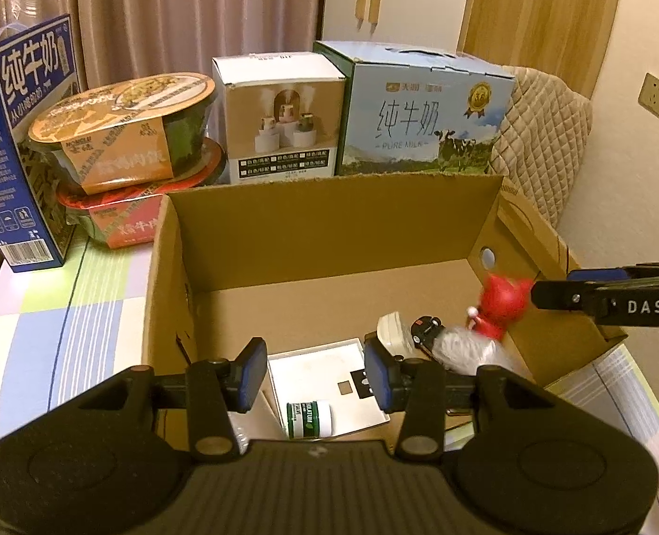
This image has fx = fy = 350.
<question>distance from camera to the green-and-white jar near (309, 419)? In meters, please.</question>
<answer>0.253</answer>
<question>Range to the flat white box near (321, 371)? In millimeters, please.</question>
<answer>302</answer>
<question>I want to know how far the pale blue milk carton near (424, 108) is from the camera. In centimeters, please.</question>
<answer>39.2</answer>
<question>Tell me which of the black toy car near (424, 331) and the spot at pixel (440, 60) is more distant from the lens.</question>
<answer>spot at pixel (440, 60)</answer>
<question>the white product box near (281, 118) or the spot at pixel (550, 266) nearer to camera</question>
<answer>spot at pixel (550, 266)</answer>
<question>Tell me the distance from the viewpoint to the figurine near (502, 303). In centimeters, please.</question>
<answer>29.0</answer>
